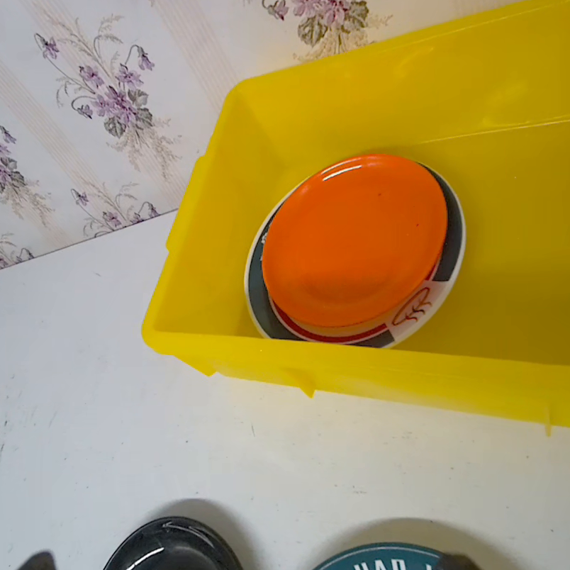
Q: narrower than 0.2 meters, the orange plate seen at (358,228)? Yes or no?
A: Yes
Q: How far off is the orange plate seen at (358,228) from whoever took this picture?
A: 39.0 centimeters
